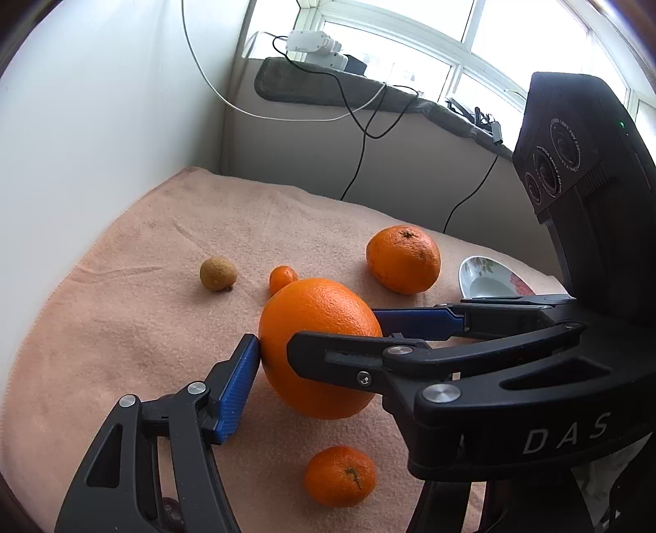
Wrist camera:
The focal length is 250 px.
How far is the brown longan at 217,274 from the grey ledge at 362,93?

about 39.0 cm

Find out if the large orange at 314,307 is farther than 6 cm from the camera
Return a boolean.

true

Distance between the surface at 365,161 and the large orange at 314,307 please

about 40.3 cm

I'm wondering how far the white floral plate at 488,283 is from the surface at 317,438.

about 27.7 cm

